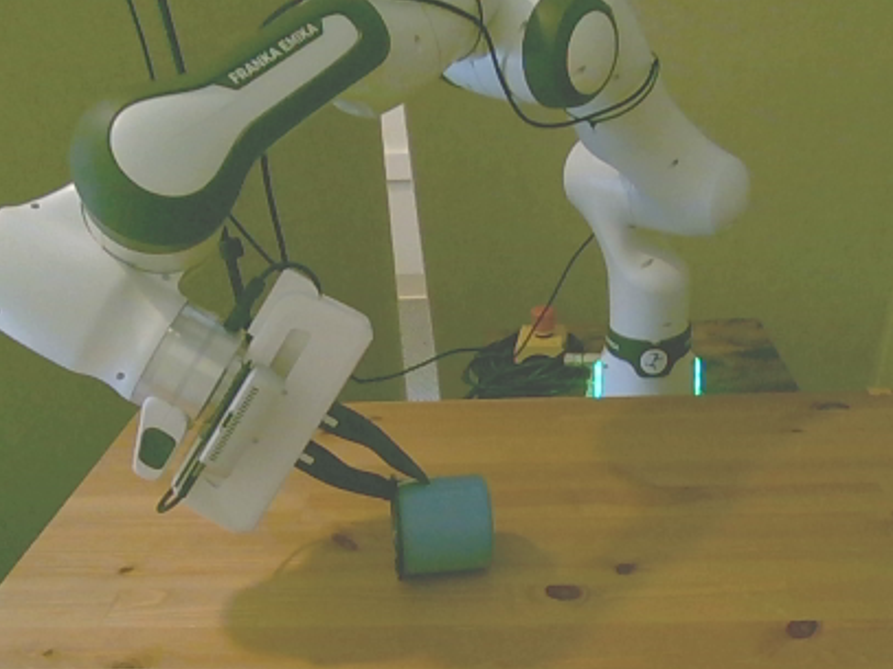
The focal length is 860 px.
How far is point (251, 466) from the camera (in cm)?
66.3
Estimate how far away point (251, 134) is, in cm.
55.9
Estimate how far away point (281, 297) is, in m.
0.62
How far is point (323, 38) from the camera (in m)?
0.60
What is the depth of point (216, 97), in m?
0.55
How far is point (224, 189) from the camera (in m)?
0.55
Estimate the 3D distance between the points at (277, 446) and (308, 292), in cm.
11.9
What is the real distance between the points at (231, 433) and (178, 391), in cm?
5.8
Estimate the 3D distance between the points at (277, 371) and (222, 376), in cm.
4.0
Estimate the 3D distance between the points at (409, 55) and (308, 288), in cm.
21.0
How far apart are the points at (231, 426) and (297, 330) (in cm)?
9.1
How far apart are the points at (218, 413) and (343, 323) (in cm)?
11.3
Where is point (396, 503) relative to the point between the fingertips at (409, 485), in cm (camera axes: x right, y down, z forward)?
-1.0, 1.4, -0.8
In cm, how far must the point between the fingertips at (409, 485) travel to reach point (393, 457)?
3.5
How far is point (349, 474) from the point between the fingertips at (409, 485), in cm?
5.2
